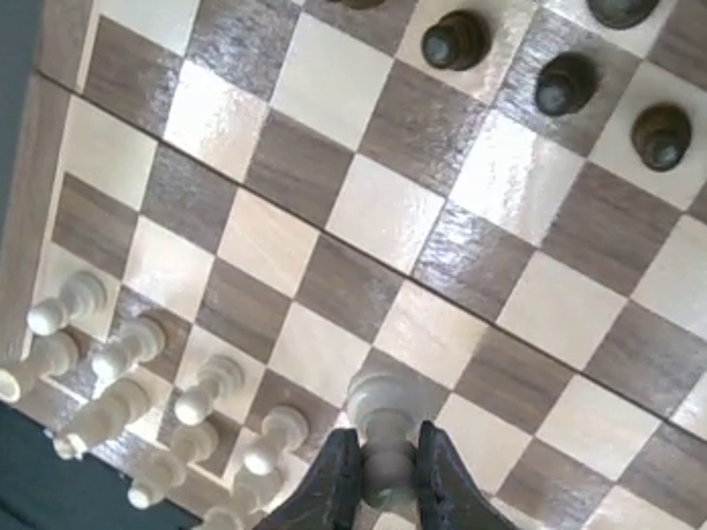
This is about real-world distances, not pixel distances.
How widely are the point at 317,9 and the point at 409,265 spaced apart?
0.260ft

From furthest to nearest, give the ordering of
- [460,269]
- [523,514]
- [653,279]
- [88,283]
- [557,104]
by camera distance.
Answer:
[88,283], [523,514], [460,269], [653,279], [557,104]

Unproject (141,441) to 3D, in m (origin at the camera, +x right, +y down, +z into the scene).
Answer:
(-0.085, 0.071, 0.321)

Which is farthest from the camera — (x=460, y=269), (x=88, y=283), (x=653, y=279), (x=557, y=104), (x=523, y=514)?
(x=88, y=283)

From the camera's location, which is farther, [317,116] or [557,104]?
[317,116]

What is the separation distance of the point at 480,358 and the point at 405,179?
0.202ft

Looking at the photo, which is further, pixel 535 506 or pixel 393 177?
pixel 535 506

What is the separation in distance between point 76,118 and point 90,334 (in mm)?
82

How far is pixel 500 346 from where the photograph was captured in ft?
0.814

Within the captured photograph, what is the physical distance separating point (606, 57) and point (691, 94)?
0.95 inches

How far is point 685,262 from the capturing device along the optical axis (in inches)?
8.62

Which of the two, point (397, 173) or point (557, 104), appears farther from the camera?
point (397, 173)

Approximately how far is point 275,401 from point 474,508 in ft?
0.640

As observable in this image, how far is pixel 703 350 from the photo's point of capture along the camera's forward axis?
22.5 cm

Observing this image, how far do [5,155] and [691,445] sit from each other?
27.4 cm

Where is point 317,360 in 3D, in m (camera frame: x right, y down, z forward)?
(-0.012, 0.033, 0.275)

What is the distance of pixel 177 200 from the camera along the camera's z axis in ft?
0.895

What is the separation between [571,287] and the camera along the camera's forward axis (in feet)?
0.765

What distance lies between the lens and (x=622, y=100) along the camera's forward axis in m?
0.211

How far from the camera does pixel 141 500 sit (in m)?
0.272

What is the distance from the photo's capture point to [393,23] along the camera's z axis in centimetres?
22.7

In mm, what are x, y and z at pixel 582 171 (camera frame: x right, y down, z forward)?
(64, -26, 221)

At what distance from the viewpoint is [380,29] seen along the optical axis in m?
0.229
